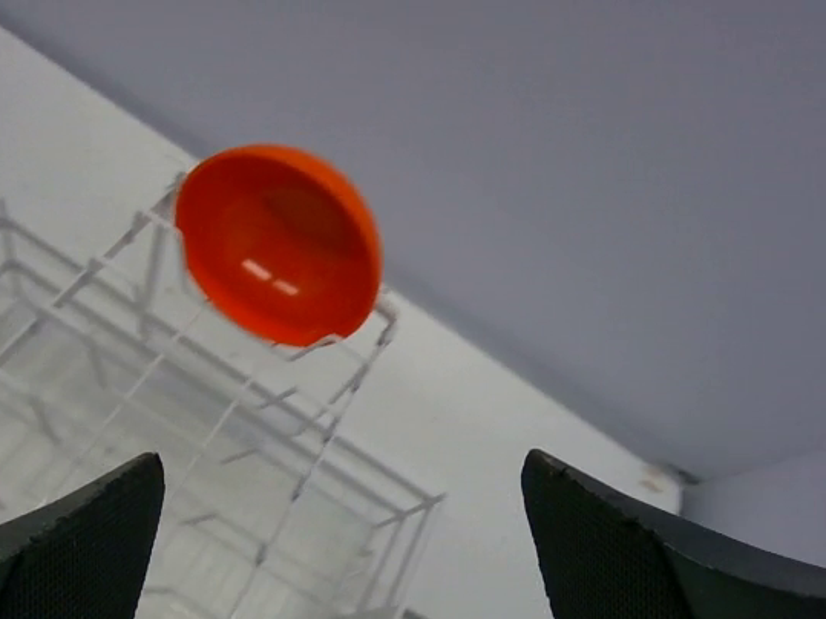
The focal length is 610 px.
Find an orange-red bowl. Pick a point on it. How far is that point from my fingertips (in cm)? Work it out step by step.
Where the fingertips would meet: at (342, 450), depth ≈ 14.9 cm
Orange-red bowl: at (279, 230), depth ≈ 32.4 cm
Ahead = object depth - fingertip depth = 32.4 - 14.9 = 17.5 cm
Right of the fingertips ≈ -3.5 cm
Down from the fingertips ≈ -9.7 cm
Straight-line distance = √(ahead² + right² + down²) = √(17.5² + (-3.5)² + (-9.7)²) = 20.3 cm
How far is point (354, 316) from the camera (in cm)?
31.5
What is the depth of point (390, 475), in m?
0.58
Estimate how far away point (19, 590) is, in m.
0.08
